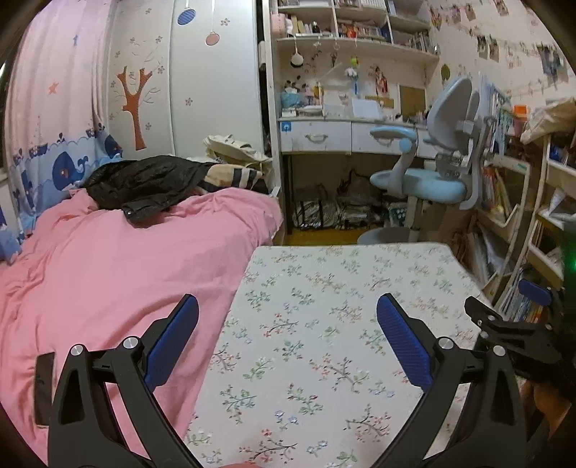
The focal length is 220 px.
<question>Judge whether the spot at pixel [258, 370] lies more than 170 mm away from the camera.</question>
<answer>yes</answer>
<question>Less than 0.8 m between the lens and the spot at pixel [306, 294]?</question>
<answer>yes</answer>
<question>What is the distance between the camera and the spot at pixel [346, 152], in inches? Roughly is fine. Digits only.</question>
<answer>47</answer>
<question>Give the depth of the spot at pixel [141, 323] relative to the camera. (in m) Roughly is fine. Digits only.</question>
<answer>0.25</answer>
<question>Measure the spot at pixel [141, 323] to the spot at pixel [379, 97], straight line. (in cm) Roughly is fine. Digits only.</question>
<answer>195</answer>
